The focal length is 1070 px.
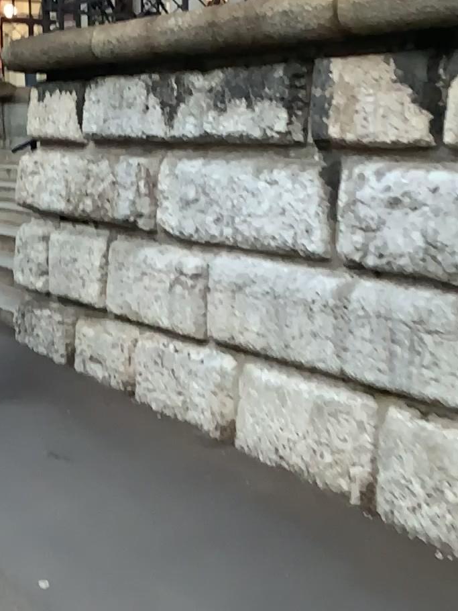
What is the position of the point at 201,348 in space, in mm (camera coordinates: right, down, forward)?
(-122, 194, 4811)

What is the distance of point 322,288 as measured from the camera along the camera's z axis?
4.10 meters

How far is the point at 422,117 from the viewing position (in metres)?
3.66

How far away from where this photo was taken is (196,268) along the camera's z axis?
482 centimetres

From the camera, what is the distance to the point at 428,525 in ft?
12.0

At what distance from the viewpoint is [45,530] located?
3715 millimetres

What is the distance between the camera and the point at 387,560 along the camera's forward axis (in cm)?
352

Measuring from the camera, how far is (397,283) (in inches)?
148

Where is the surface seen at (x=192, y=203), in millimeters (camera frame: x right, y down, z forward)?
(-169, -467, 4844)

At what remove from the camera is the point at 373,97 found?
3872 millimetres

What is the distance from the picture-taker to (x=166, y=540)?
3631 mm

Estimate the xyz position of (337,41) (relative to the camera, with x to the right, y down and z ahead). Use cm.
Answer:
(41, -100, 400)
